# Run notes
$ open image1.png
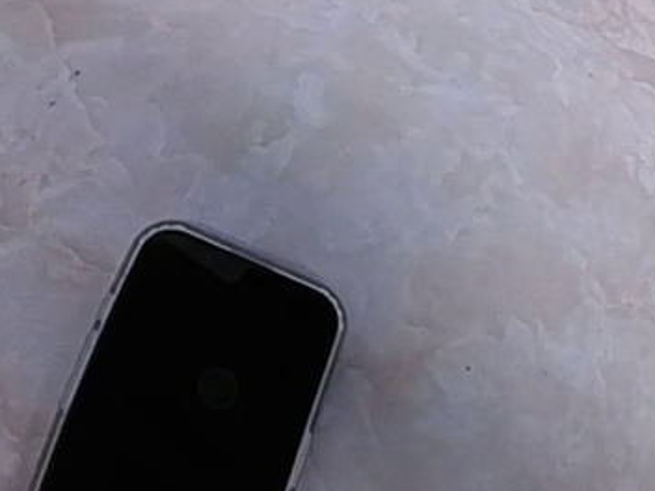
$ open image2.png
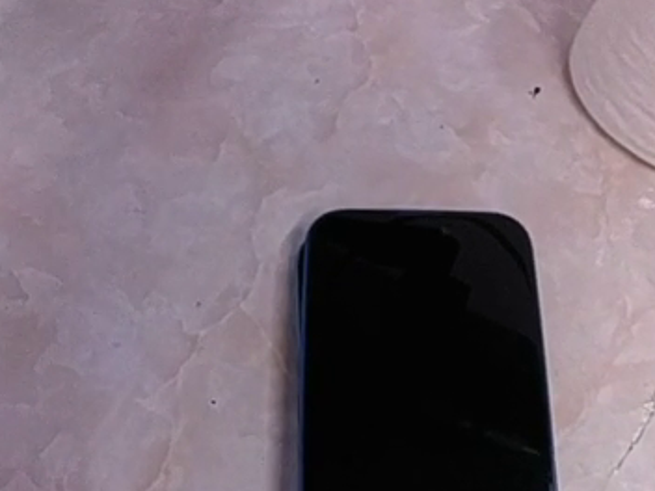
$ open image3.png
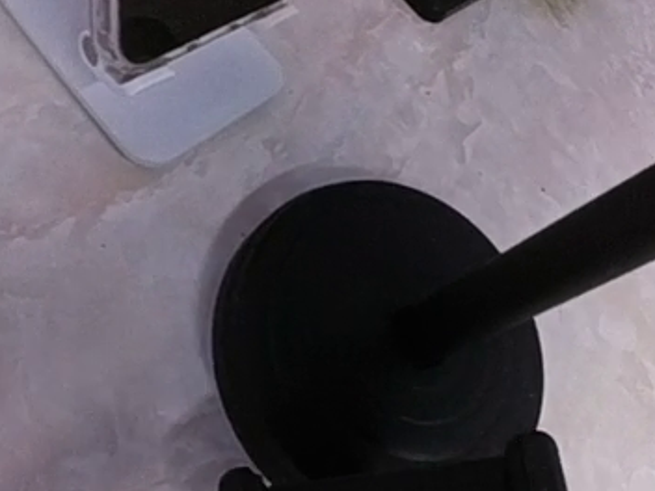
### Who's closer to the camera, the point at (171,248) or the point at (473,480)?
The point at (473,480)

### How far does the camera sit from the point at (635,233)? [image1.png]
~0.29 m

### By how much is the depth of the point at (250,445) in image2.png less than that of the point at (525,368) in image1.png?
0.05 m

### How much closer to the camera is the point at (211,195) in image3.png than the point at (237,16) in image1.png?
0.06 m

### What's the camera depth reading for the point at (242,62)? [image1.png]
~0.26 m

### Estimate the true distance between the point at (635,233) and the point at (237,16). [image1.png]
~0.21 m

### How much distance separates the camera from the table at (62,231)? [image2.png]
~0.23 m

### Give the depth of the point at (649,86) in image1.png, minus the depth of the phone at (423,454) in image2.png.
0.17 m

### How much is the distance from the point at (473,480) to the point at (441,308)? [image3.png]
~0.05 m

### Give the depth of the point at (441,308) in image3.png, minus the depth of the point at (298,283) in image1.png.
-0.04 m

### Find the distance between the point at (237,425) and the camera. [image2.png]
~0.19 m

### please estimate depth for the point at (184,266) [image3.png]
~0.19 m

